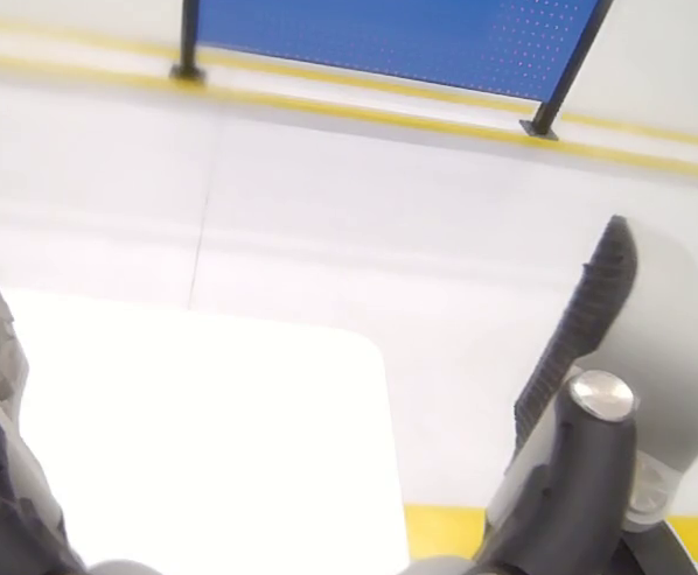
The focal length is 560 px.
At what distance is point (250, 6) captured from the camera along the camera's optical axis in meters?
1.888

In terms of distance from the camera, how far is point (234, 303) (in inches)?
51.13

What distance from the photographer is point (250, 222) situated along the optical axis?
1510 millimetres

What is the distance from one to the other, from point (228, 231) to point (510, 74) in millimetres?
1365

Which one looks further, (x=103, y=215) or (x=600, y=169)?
(x=600, y=169)

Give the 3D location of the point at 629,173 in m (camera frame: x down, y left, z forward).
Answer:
(-0.434, -1.051, 2.152)

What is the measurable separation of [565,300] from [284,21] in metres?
1.337

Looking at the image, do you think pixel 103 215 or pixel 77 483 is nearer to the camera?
pixel 77 483

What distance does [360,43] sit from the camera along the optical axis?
2.027m

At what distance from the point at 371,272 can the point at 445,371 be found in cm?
32.7

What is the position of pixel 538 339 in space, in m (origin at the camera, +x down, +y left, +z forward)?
(0.127, -0.466, 1.450)

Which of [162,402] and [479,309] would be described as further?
[479,309]

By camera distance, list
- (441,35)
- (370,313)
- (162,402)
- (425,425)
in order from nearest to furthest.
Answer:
(162,402)
(425,425)
(370,313)
(441,35)

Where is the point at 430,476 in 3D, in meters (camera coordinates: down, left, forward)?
(0.361, -0.152, 1.128)

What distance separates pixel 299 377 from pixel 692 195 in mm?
2183

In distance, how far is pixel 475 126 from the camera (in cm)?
213.0

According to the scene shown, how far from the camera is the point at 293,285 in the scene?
4.550 ft

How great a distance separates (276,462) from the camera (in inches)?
15.80

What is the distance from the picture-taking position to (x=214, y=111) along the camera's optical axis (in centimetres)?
183.2

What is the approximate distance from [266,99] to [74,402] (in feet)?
5.685

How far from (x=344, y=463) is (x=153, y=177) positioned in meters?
1.331

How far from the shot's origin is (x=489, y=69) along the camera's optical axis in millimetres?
2145

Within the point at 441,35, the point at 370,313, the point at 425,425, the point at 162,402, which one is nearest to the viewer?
the point at 162,402
